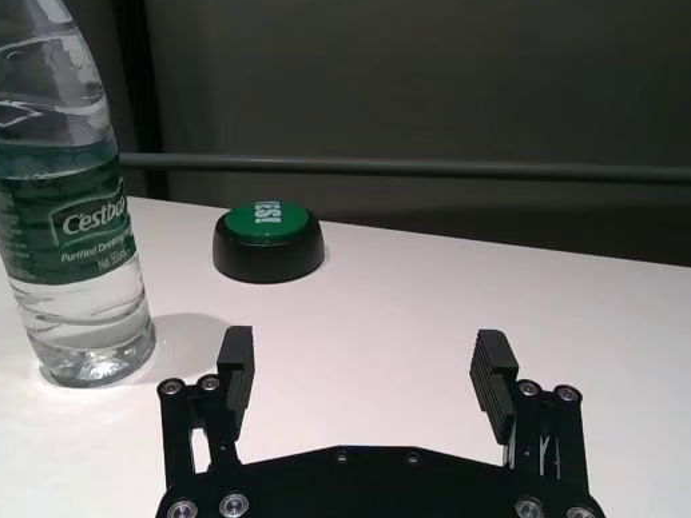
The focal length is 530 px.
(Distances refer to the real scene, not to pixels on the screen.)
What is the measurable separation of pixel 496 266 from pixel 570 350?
0.100m

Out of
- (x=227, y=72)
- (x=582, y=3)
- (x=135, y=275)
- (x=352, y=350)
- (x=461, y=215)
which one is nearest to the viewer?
(x=135, y=275)

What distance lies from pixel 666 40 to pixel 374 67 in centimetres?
41.0

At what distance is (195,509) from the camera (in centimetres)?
9.9

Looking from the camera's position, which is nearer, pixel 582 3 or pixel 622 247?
pixel 582 3

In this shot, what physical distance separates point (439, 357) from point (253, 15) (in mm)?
676

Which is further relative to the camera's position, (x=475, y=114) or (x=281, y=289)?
(x=475, y=114)

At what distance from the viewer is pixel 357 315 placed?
0.337 metres

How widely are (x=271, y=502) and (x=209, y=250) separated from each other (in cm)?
33.0

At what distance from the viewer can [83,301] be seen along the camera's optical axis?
247mm

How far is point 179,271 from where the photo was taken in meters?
0.384

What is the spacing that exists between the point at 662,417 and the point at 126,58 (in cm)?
88.5

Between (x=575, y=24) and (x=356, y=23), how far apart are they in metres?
0.310

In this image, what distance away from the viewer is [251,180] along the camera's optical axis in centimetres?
94.2

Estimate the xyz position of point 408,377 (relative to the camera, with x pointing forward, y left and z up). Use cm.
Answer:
(28.7, -3.4, -6.5)

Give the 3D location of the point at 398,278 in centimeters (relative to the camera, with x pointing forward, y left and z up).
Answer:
(37.8, -3.8, -1.4)

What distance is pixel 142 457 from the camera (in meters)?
0.234

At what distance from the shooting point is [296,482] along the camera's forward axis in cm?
10.4

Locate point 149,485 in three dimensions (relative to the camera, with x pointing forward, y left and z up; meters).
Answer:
(0.221, 0.085, -0.098)

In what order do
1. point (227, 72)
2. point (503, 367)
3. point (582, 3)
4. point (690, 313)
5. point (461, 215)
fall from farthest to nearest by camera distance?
point (461, 215)
point (227, 72)
point (582, 3)
point (690, 313)
point (503, 367)

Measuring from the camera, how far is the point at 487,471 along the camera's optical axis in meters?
0.109

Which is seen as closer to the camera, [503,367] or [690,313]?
[503,367]

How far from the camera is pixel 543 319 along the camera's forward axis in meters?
0.337
